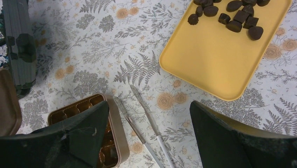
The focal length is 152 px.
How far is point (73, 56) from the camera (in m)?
0.503
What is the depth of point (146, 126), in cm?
40.0
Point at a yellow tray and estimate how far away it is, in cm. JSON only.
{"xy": [210, 59], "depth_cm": 38.7}
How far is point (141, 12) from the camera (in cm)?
46.9
